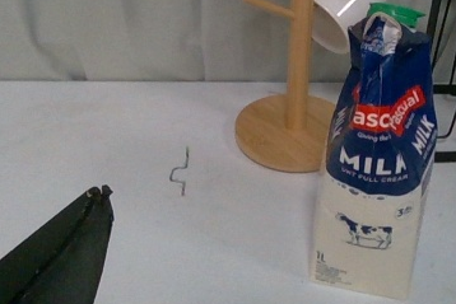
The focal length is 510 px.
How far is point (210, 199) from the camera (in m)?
0.459
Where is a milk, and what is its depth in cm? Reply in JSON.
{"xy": [376, 153], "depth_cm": 29.9}
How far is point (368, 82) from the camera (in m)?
0.291
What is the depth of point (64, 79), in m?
0.622
